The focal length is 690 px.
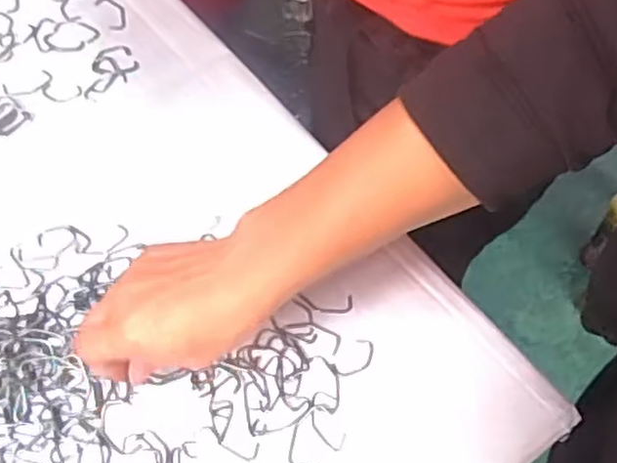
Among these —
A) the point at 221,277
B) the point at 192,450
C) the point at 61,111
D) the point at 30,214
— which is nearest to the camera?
the point at 221,277

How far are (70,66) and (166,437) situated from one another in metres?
0.325

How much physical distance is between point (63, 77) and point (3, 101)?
5.1 cm

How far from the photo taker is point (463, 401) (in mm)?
417

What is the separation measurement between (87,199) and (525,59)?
1.094 ft

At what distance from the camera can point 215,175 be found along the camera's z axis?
51.9 centimetres

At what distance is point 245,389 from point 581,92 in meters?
0.256

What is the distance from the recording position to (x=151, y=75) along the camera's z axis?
0.570 m

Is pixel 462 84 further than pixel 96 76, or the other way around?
pixel 96 76

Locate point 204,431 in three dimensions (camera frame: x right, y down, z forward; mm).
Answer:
(-63, 122, 411)

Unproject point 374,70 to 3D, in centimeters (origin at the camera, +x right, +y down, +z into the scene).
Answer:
(4.4, -10.7, 48.0)

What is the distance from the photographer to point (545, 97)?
0.285m

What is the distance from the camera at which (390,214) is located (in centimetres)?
32.7

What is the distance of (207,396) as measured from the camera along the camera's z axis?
42.2cm

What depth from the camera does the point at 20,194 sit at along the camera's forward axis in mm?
507

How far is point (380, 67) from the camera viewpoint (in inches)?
18.76

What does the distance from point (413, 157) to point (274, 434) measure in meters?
0.194

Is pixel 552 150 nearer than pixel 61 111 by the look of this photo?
Yes

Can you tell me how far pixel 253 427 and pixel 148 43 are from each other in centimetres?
33.7

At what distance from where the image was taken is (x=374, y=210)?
1.068 ft

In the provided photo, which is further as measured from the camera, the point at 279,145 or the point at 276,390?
the point at 279,145

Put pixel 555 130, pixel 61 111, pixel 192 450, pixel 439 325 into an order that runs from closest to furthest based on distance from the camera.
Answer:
1. pixel 555 130
2. pixel 192 450
3. pixel 439 325
4. pixel 61 111

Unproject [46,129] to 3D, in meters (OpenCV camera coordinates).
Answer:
(-0.203, -0.078, 0.543)
